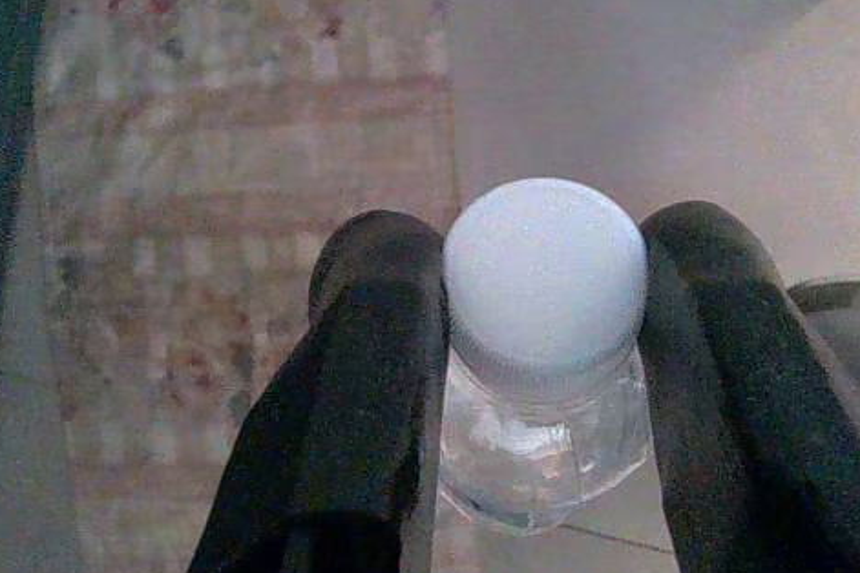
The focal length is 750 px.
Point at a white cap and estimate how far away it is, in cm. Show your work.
Location: (543, 254)
Opposite edges: (545, 179), (545, 400)
Size in the image = 400 - 179 = 221 px
Actual size ≈ 2.8 cm
Depth = focal length · actual size / size in the image = 750 · 2.8 / 221 = 9.5 cm
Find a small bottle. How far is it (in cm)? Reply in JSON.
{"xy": [546, 426], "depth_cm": 10.9}
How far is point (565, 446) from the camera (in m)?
0.112
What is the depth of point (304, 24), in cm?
64.0
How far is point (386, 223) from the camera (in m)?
0.092
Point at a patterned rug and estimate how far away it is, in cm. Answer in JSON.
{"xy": [241, 90], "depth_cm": 65.4}
